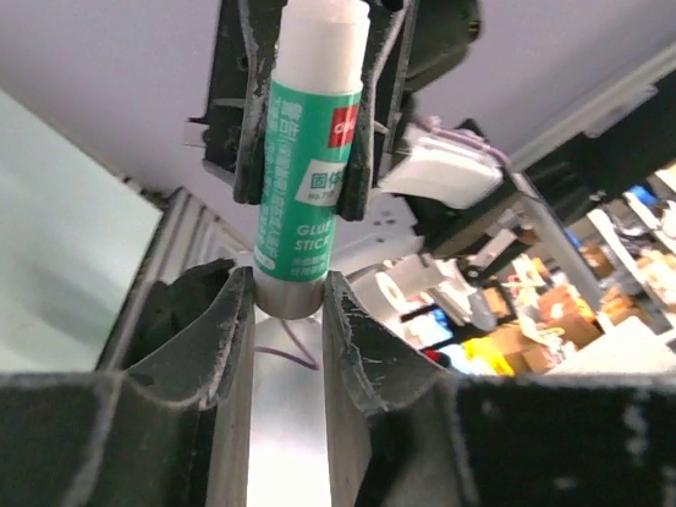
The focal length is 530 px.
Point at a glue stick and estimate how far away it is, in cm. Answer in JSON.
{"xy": [323, 37], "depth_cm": 10.1}
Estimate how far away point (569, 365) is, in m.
3.569
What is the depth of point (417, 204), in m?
0.505
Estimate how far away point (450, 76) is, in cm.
72.4
